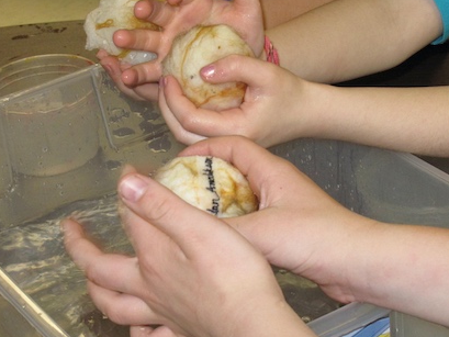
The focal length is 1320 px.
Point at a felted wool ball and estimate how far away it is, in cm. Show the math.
Position in the image: (209, 184)
Endpoints: (161, 167), (257, 204)
Size in the image = √((257 − 161)² + (204 − 167)²) = 103 px
True size ≈ 6.8 cm
Depth = focal length × true size / size in the image = 1320 × 6.8 / 103 = 87.1 cm
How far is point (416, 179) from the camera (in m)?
0.930
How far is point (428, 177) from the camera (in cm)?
91.6
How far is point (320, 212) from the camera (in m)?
0.838
